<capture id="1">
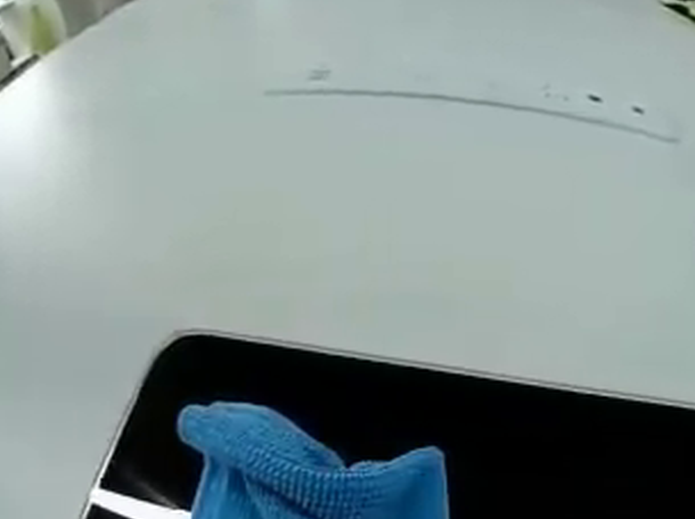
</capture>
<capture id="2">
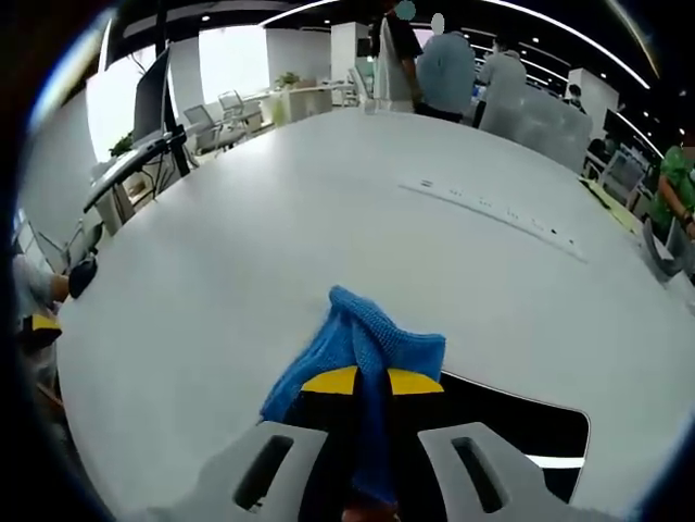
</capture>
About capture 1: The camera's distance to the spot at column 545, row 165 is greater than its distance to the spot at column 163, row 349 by 7.1 cm.
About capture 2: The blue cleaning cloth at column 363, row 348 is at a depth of 11.5 cm.
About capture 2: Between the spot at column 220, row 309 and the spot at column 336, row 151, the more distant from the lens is the spot at column 336, row 151.
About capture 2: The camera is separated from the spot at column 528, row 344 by 13.6 cm.
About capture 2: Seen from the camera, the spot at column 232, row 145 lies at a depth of 202.5 cm.
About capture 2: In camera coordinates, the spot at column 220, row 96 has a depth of 233.8 cm.
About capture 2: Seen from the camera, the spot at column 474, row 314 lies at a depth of 15.8 cm.
